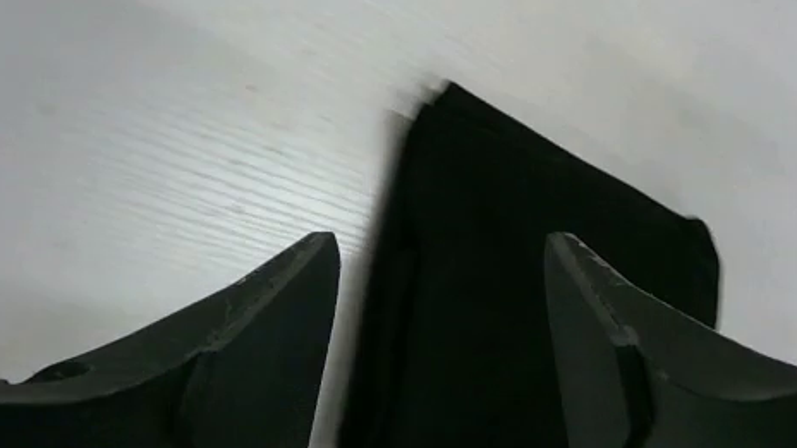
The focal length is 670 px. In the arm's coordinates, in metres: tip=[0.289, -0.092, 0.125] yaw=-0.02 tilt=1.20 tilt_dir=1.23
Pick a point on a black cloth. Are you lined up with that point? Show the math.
Black cloth: at (450, 431)
Going straight down, the gripper lands at: (245, 273)
Offset right in the picture ≈ 0.086 m
Offset up in the picture ≈ -0.061 m
Picture right, in the arm's axes = (cos(yaw), sin(yaw)) = (cos(-0.02), sin(-0.02)) = (1.000, -0.020)
Picture up, in the arm's axes = (-sin(yaw), cos(yaw)) = (0.020, 1.000)
Move = offset right × picture right + offset up × picture up = 0.086 × (1.000, -0.020) + (-0.061) × (0.020, 1.000) = (0.085, -0.063) m
Goal = tip + move = (0.289, -0.092) + (0.085, -0.063) = (0.374, -0.155) m
Length of the move = √(0.085² + (-0.063)²) = 0.106 m
Lined up (within 0.02 m)? 0.106 ≥ 0.02, so no
